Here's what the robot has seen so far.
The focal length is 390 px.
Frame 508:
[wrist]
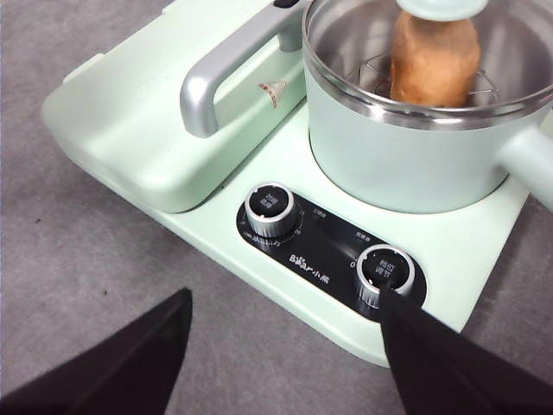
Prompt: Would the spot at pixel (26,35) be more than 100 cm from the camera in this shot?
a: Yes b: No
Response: b: No

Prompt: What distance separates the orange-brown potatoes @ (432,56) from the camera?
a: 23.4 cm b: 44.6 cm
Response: a: 23.4 cm

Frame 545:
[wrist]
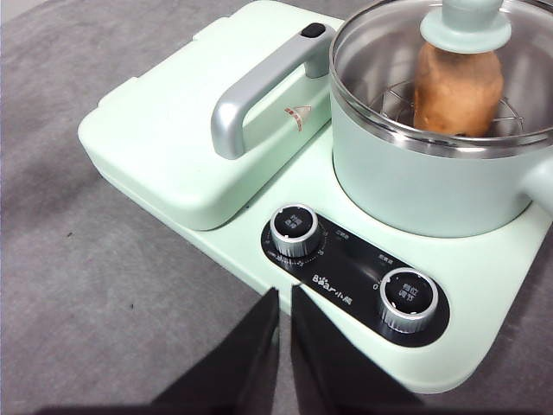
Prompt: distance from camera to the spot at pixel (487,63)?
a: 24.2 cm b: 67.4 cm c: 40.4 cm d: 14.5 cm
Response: a: 24.2 cm

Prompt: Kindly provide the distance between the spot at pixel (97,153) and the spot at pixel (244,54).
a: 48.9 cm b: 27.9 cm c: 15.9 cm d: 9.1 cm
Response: c: 15.9 cm

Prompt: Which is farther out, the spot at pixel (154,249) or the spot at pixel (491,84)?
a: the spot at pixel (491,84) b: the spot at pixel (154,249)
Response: b: the spot at pixel (154,249)

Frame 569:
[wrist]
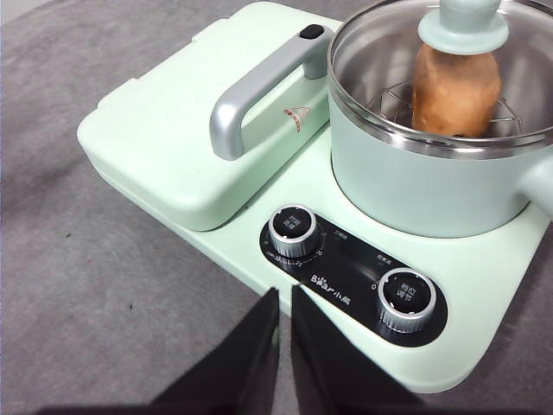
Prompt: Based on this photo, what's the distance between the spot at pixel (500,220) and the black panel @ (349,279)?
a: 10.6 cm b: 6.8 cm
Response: a: 10.6 cm

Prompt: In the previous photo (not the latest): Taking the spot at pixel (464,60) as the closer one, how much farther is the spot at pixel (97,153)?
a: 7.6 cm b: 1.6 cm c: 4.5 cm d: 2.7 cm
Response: a: 7.6 cm

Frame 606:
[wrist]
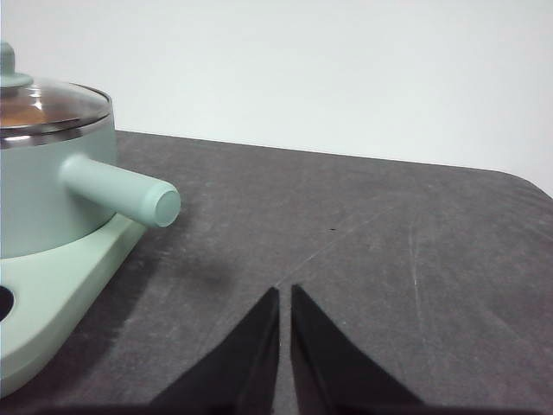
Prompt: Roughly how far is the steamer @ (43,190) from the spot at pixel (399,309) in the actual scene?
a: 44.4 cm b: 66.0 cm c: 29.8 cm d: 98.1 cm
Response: c: 29.8 cm

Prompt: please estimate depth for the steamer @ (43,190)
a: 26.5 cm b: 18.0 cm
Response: a: 26.5 cm

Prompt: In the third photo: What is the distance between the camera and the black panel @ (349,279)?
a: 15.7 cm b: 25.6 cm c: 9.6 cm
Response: b: 25.6 cm

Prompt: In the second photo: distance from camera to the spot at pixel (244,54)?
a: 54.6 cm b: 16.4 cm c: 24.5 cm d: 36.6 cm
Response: d: 36.6 cm

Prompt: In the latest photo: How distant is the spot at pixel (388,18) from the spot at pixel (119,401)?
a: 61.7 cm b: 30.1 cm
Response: a: 61.7 cm

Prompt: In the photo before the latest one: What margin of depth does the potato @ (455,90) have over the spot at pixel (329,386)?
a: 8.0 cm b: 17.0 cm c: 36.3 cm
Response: b: 17.0 cm

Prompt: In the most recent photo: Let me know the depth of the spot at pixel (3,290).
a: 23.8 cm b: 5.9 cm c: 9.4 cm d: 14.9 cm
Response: a: 23.8 cm

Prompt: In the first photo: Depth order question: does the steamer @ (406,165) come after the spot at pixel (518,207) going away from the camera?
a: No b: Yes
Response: a: No

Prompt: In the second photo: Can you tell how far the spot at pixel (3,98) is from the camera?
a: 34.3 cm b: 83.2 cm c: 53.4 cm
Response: c: 53.4 cm

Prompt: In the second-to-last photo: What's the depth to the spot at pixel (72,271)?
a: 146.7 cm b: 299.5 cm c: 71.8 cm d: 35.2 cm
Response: d: 35.2 cm

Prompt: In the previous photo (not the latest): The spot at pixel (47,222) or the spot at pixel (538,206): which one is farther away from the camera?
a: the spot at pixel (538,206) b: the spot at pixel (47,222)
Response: b: the spot at pixel (47,222)

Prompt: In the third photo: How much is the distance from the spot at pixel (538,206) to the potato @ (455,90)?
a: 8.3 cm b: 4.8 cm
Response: a: 8.3 cm

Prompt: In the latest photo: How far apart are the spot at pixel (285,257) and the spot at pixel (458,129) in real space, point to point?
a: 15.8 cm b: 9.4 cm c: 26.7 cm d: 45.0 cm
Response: d: 45.0 cm

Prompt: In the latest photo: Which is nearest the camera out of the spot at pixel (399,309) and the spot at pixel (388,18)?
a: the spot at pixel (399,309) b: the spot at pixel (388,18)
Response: a: the spot at pixel (399,309)

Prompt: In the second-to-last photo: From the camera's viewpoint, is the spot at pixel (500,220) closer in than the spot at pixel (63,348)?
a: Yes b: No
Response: a: Yes

